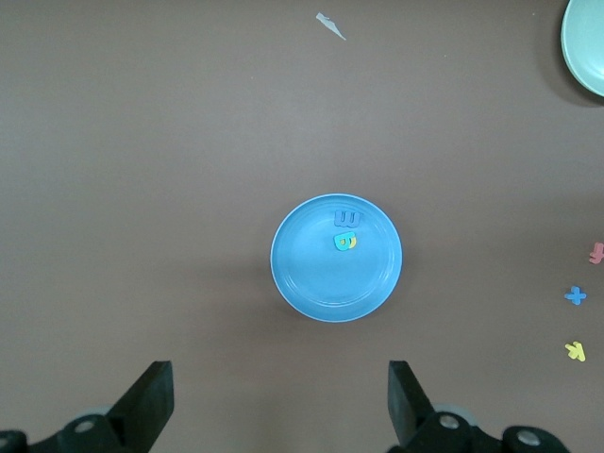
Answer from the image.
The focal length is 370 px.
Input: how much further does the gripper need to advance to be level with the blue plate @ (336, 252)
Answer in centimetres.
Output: 40.4 cm
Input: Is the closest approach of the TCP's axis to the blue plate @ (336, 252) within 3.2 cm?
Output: no
